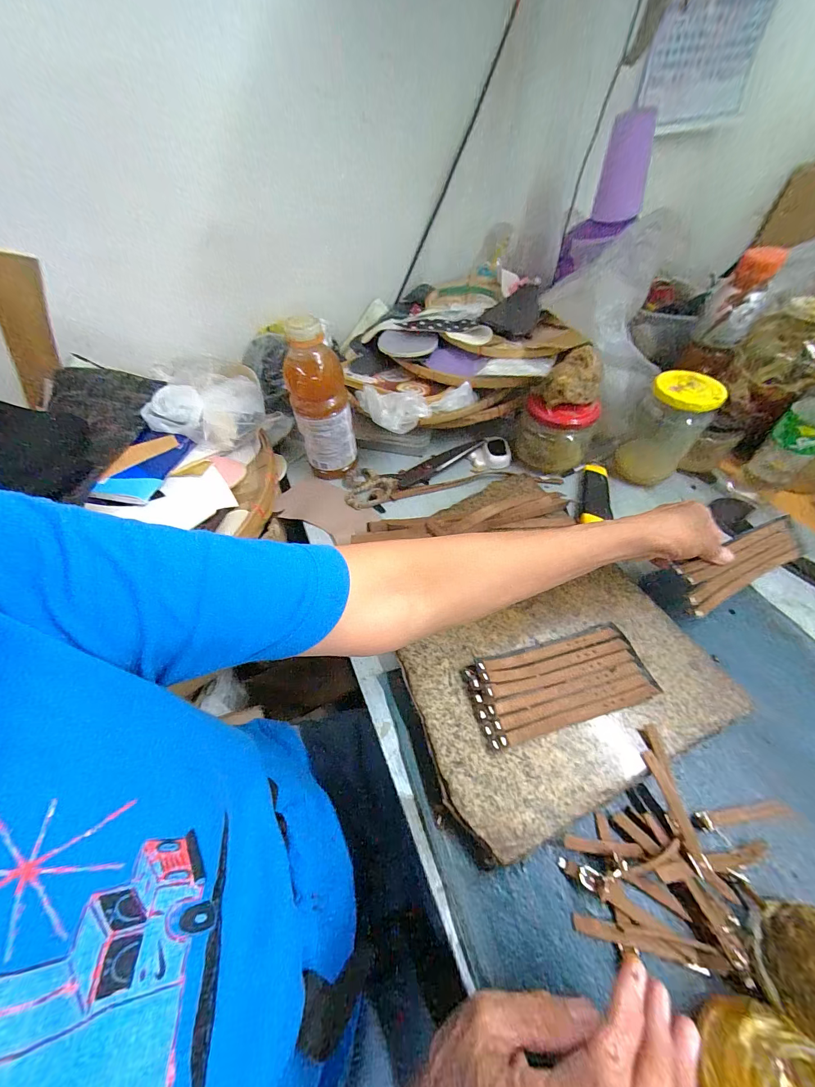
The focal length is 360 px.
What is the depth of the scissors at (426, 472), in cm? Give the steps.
Edge pixels: (346, 497), (491, 439)
Physical size parallel to the image plane ≈ 23.5 cm
Apparent size = √((491 − 346)² + (497 − 439)²) = 156 px
Distance = focal length × physical size / apparent size = 360 × 23.5 / 156 = 54.2 cm
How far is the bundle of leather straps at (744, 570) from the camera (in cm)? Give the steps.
Edge pixels: (686, 592), (798, 538)
Physical size parallel to the image plane ≈ 12.0 cm
Apparent size = √((798 − 686)² + (592 − 538)²) = 124 px
Distance = focal length × physical size / apparent size = 360 × 12.0 / 124 = 34.8 cm
